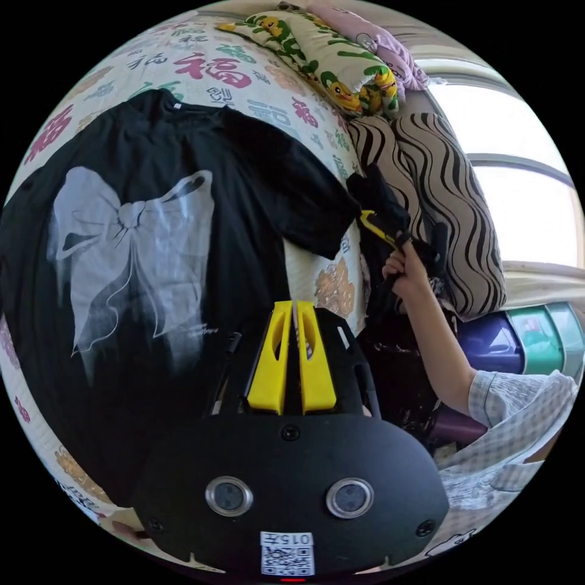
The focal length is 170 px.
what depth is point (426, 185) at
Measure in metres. 0.575 m
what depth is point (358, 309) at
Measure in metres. 0.587 m
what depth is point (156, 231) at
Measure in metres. 0.172 m
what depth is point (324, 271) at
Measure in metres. 0.434 m
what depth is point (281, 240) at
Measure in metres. 0.311 m
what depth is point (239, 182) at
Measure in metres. 0.243 m
